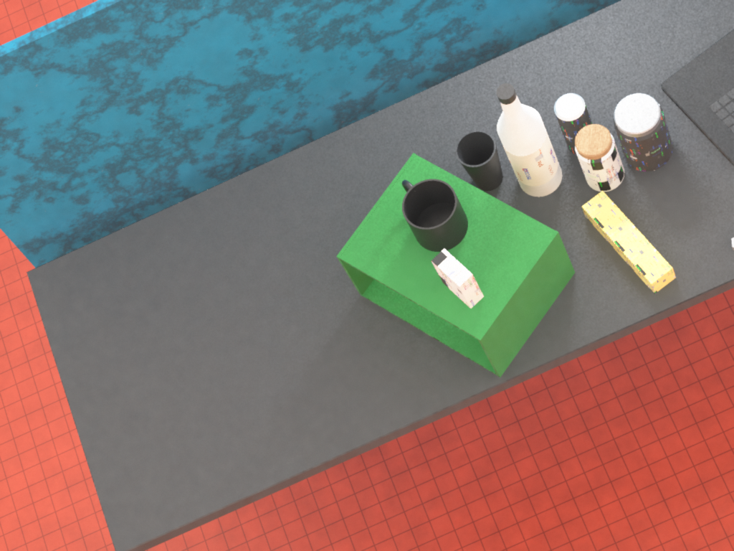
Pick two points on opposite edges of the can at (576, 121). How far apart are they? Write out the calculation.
Physical size ≈ 5.2 cm
Endpoints: (560, 128), (589, 117)
Size in the image = sqrt((589 - 560)^2 + (128 - 117)^2) = 31 px
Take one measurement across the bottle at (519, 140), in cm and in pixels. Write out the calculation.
Physical size ≈ 7.3 cm
Endpoints: (504, 147), (545, 131)
Size in the image = sqrt((545 - 504)^2 + (147 - 131)^2) = 44 px
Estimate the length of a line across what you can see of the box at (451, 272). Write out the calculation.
Physical size ≈ 10.3 cm
Endpoints: (435, 256), (479, 300)
Size in the image = sqrt((479 - 435)^2 + (300 - 256)^2) = 62 px
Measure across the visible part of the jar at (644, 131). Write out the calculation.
Physical size ≈ 8.2 cm
Endpoints: (619, 140), (666, 124)
Size in the image = sqrt((666 - 619)^2 + (140 - 124)^2) = 50 px
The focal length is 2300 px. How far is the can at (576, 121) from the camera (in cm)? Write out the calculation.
Distance = focal length * physical size / size in the image = 2300 * 5.2 / 31 = 385.8 cm
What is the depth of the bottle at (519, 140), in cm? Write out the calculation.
Distance = focal length * physical size / size in the image = 2300 * 7.3 / 44 = 381.6 cm
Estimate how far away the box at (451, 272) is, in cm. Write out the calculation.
Distance = focal length * physical size / size in the image = 2300 * 10.3 / 62 = 382.1 cm
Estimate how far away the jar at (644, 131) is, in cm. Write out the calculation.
Distance = focal length * physical size / size in the image = 2300 * 8.2 / 50 = 377.2 cm
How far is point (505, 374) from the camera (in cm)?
382.6
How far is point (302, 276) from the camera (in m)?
4.005
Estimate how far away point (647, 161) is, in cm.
388.1
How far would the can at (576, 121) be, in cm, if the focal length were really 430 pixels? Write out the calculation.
Distance = focal length * physical size / size in the image = 430 * 5.2 / 31 = 72.1 cm
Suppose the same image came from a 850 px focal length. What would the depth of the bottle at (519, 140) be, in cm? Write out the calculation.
Distance = focal length * physical size / size in the image = 850 * 7.3 / 44 = 141.0 cm
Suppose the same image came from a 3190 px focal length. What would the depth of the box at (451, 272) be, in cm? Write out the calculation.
Distance = focal length * physical size / size in the image = 3190 * 10.3 / 62 = 530.0 cm
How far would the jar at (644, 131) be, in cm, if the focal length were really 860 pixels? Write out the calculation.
Distance = focal length * physical size / size in the image = 860 * 8.2 / 50 = 141.0 cm
